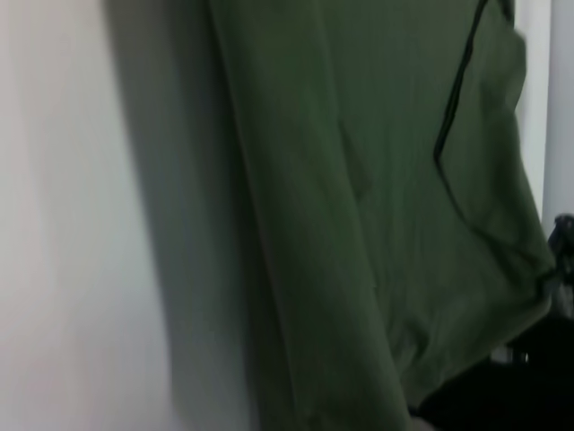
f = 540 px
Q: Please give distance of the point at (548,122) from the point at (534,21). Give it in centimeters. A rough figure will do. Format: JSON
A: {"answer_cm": 19}
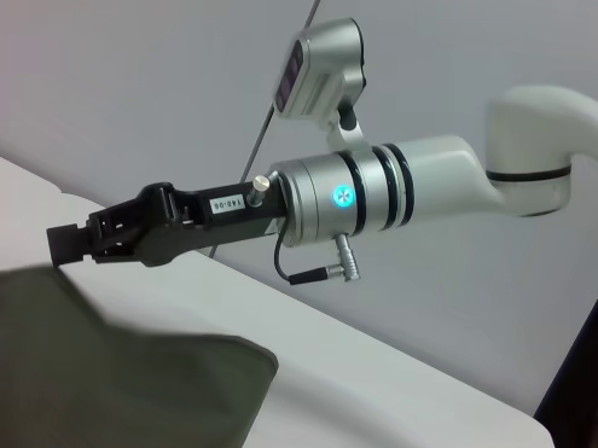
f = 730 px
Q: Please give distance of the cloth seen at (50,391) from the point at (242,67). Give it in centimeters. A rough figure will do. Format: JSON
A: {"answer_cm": 47}
